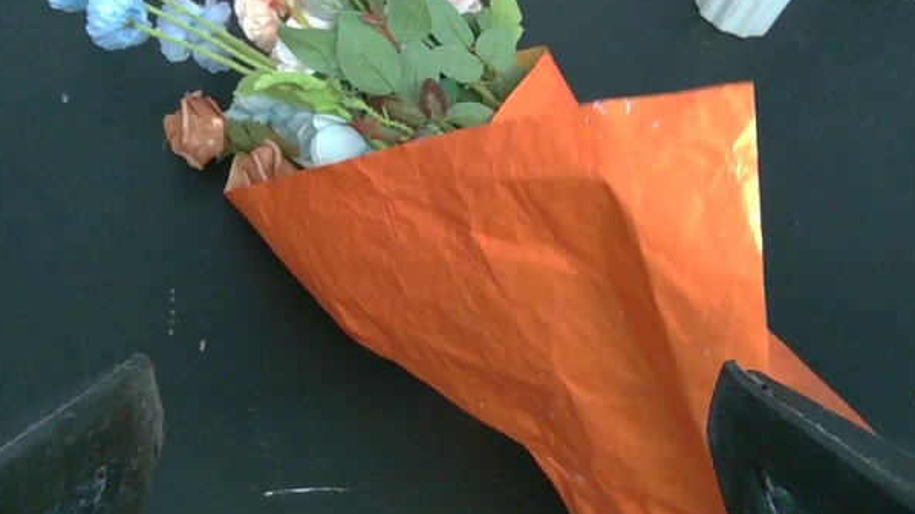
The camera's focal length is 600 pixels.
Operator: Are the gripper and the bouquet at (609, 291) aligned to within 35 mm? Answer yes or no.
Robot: no
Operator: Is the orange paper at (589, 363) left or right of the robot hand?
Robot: right
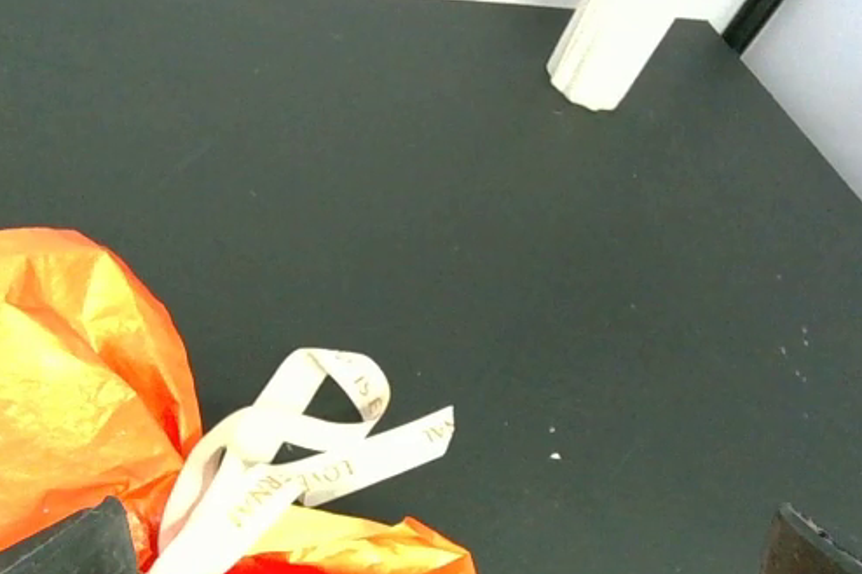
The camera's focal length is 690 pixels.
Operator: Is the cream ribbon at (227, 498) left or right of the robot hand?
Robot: left
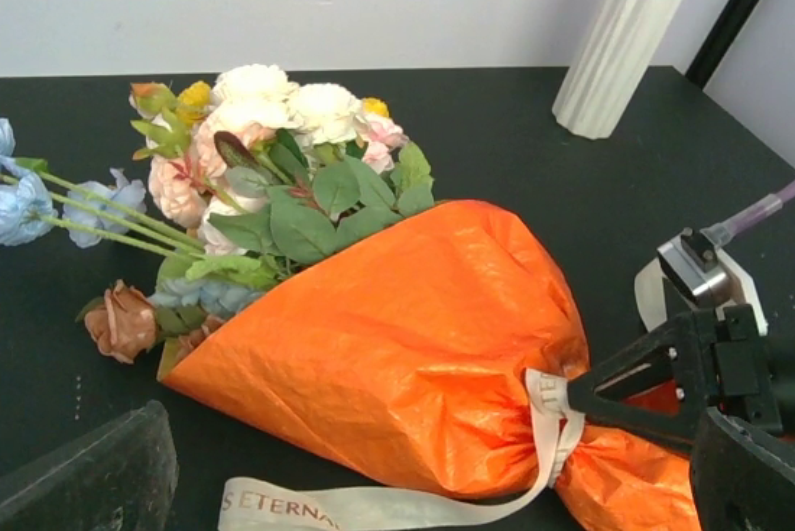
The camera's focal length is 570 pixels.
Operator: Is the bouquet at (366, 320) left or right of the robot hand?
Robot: left
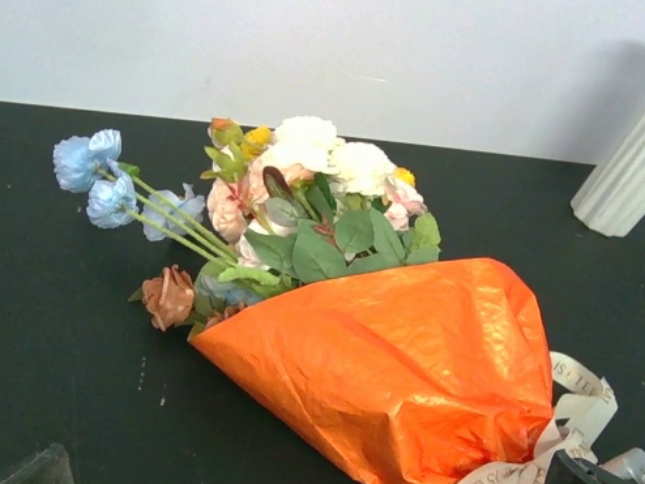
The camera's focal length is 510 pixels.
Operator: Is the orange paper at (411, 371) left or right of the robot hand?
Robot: right
